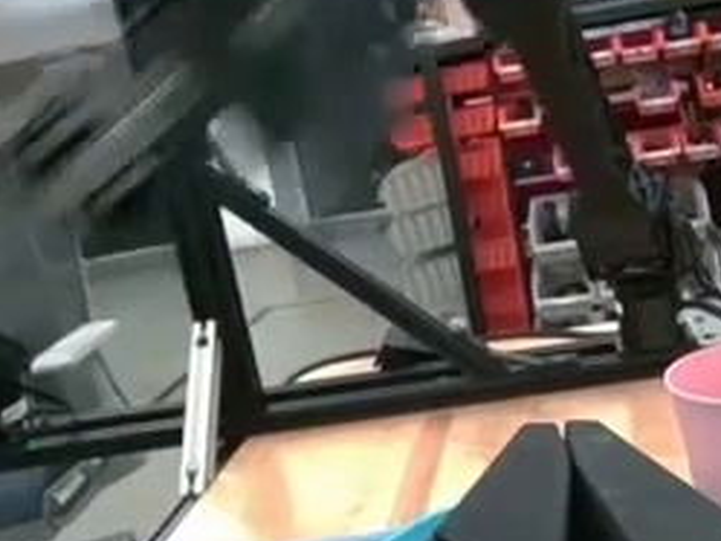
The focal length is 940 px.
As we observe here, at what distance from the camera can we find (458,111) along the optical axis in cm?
261.5

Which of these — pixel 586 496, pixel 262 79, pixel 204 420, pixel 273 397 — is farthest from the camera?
pixel 273 397

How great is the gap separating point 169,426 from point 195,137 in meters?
0.611

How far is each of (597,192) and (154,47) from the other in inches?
19.70

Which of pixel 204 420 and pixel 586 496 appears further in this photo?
pixel 204 420

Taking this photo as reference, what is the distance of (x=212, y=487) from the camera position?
0.728 meters

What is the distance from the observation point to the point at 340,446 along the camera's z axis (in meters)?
0.752

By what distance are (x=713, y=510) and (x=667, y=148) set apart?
235.1 cm

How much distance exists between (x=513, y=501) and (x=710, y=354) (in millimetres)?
410

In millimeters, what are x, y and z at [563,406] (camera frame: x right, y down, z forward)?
(162, 108, 727)

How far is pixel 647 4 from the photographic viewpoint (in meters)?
2.168

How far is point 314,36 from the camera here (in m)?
0.264

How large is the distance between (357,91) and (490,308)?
8.144 feet

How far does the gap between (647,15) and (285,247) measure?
66.30 inches

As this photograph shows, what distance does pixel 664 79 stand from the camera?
7.378 ft

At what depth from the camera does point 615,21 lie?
2.246m

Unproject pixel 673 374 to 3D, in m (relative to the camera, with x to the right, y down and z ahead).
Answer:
(0.152, 0.050, 0.440)

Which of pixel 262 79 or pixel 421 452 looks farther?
pixel 421 452

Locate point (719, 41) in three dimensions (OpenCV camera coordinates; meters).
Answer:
(0.851, -0.542, 2.145)

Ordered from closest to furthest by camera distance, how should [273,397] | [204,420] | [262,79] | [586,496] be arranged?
[586,496] < [262,79] < [204,420] < [273,397]

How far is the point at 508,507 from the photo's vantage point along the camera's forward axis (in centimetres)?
7.9

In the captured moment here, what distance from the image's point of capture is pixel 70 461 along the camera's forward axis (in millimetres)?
879

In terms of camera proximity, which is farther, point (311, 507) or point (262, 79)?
point (311, 507)
